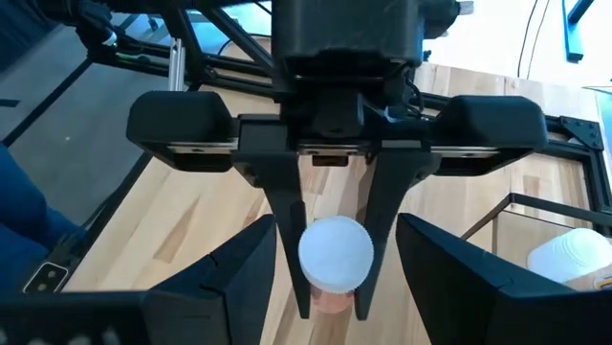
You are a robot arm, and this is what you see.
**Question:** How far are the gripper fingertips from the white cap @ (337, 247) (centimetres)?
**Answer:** 0.8cm

